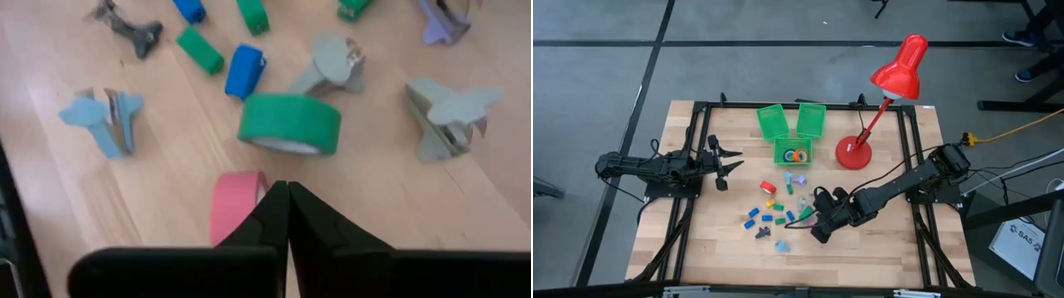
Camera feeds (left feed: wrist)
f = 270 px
Out of the point at (341, 96) and the pink tape roll near (236, 208), which is closer in?
pink tape roll near (236, 208)

For the log: distance between the green tape roll near (291, 122) and the point at (347, 65)? Give it in centimeters. A rough figure will do. Just the number.
5

Report the depth value at the green tape roll near (291, 122). Give it in centimeters. A rough figure will do. Just the number.
14

What depth does the camera see the point at (342, 189) at? Give it in centimeters. A rough figure will do. Just the number.
19

Of the point at (347, 65) and the point at (105, 23), which is a longer way from the camera?
point at (105, 23)

